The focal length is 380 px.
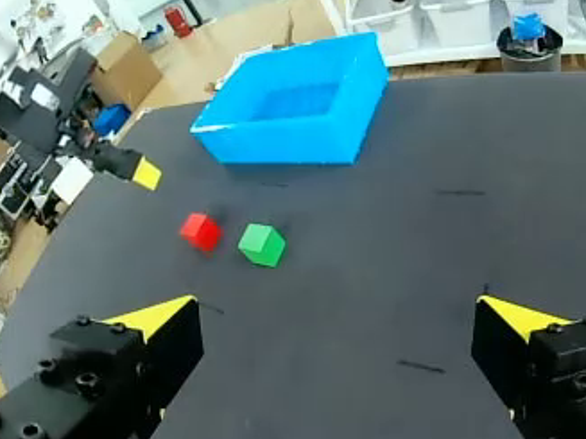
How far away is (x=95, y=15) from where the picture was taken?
3.772 metres

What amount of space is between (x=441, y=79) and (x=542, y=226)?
0.246 m

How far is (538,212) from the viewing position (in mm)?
265

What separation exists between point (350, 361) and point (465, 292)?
0.338 feet

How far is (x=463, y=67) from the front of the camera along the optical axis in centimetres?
142.4

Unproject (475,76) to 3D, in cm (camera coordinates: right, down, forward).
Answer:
(21.7, -17.0, 39.3)

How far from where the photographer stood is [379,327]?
0.286 meters

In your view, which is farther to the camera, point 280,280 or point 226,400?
point 280,280

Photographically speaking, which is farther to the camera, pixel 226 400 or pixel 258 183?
pixel 258 183

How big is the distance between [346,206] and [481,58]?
1.347 meters

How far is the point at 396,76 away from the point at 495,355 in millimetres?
1742

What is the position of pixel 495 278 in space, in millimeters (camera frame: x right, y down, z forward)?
(151, 49, 257)

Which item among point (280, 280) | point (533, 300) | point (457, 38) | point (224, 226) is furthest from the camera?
point (457, 38)

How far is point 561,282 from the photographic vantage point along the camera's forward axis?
8.83 inches

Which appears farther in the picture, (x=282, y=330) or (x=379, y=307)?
(x=282, y=330)

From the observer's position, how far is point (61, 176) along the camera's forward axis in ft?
8.474

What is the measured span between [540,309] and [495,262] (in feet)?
0.179

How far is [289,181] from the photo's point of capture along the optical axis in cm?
44.1

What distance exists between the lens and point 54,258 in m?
0.652

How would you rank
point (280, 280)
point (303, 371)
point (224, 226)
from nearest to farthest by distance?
point (303, 371)
point (280, 280)
point (224, 226)

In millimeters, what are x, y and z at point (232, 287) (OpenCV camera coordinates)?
(-64, 71, 388)

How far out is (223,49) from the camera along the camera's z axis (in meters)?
2.898

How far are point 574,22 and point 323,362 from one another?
1.614 meters
